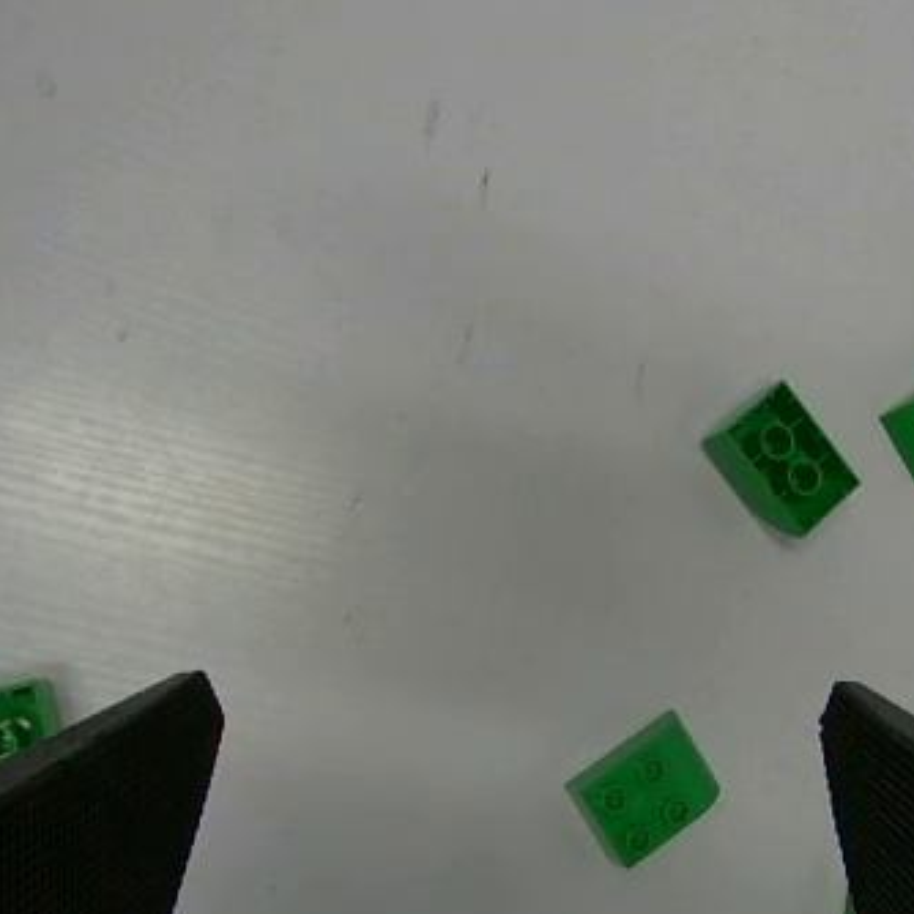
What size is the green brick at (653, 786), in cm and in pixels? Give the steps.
Real span ≈ 4.5 cm
Endpoints: (592, 830), (699, 754)
Apparent span = √((699 - 592)² + (830 - 754)²) = 131 px
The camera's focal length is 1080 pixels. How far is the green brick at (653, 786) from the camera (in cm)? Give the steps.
Depth = focal length · real span / apparent span = 1080 · 4.5 / 131 = 37.1 cm
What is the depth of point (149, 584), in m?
0.333
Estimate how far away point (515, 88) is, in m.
0.378
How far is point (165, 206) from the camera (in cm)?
34.2
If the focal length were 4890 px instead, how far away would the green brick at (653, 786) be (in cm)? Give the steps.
Depth = focal length · real span / apparent span = 4890 · 4.5 / 131 = 168.0 cm
